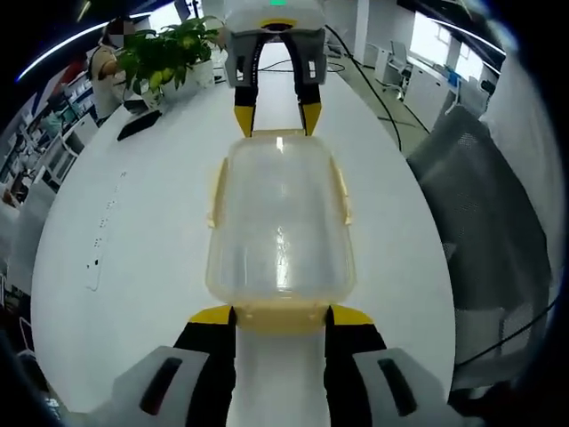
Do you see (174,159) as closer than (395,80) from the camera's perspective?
Yes

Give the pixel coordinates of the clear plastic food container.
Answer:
(280, 228)

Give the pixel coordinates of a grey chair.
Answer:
[490,204]

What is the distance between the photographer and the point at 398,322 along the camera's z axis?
16.8cm

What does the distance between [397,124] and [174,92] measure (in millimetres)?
2289

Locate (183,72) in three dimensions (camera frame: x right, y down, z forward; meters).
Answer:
(-0.292, -0.439, 0.370)

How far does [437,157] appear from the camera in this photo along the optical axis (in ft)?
0.770

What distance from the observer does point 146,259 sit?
0.213 meters

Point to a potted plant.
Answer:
(164, 50)

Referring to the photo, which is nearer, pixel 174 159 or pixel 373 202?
pixel 373 202

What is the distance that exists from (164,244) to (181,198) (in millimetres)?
76

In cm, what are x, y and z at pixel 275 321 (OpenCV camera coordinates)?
(-0.4, 6.3, 10.6)

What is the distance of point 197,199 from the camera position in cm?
25.8

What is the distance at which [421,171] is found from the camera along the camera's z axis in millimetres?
273

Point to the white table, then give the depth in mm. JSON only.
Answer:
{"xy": [133, 222], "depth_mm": 243}

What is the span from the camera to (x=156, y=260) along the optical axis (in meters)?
0.213

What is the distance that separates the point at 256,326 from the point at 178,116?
1.740 ft

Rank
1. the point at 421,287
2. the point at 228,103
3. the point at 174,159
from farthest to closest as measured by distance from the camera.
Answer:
the point at 228,103, the point at 174,159, the point at 421,287

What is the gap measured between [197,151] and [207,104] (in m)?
0.222

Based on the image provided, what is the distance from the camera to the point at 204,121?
0.371 metres

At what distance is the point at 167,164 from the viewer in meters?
0.304
